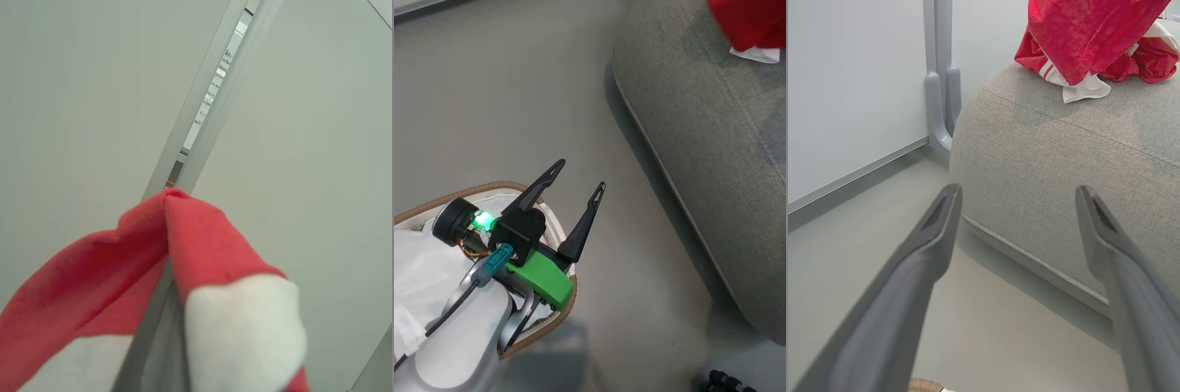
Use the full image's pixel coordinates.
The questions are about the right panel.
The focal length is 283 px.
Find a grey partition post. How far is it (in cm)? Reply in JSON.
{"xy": [937, 95], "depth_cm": 66.8}
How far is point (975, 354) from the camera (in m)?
0.425
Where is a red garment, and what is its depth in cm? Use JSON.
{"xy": [1096, 18], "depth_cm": 28.6}
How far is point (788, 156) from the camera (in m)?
0.462
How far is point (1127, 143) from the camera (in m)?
0.319
